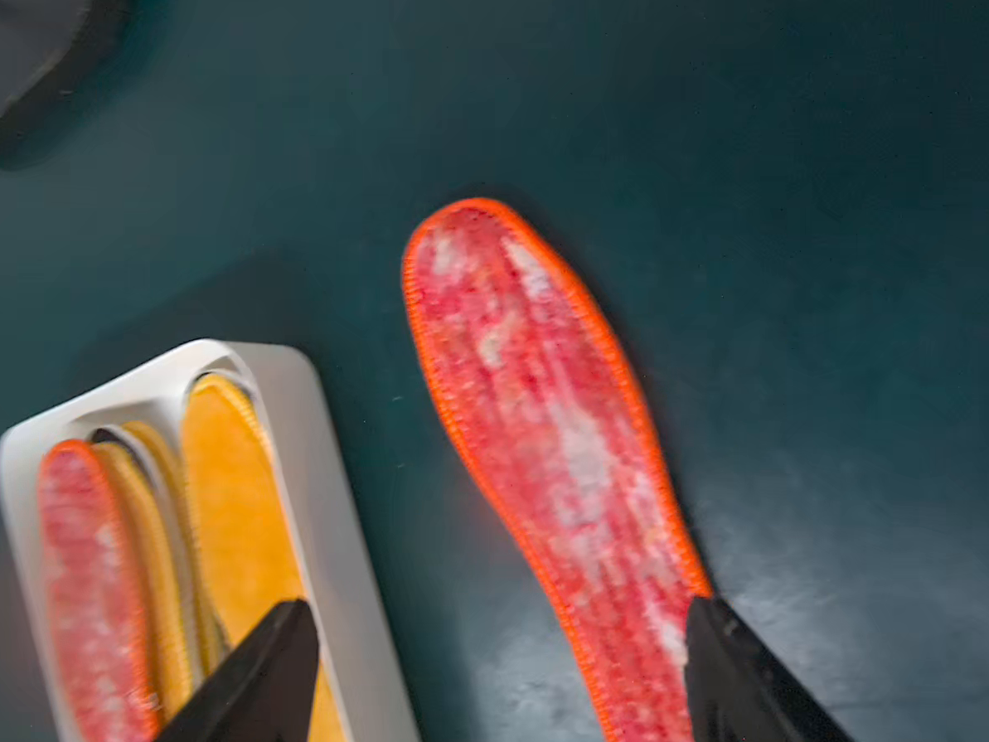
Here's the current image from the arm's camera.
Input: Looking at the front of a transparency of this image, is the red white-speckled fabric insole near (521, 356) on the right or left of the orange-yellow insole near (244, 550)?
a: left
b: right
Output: b
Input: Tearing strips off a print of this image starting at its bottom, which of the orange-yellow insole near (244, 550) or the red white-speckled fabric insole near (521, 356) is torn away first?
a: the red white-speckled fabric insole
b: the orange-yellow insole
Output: b
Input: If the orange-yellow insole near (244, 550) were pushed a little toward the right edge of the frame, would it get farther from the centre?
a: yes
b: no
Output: b
